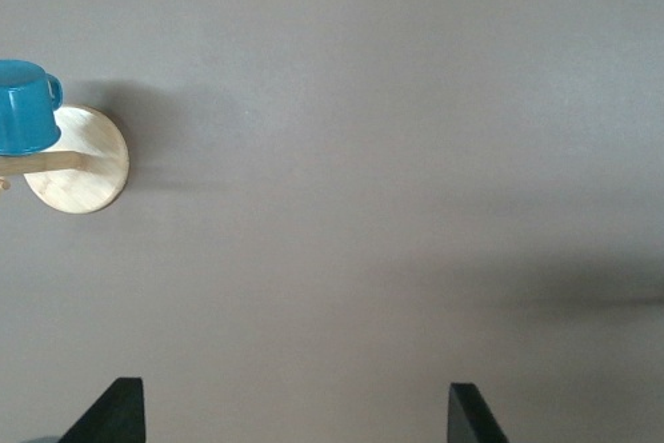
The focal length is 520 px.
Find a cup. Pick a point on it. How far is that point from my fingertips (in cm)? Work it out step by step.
Where the fingertips would meet: at (297, 412), depth: about 16.4 cm
Cup: at (15, 94), depth: about 45.2 cm
Ahead = object depth - fingertip depth = 45.2 - 16.4 = 28.8 cm
Right of the fingertips: about -26.7 cm
Down from the fingertips: about -17.0 cm
Total distance = sqrt(ahead^2 + right^2 + down^2) = sqrt(28.8^2 + (-26.7)^2 + (-17.0)^2) = 42.8 cm
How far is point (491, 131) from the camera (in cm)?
59.7
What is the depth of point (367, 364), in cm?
64.7
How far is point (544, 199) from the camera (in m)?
0.61
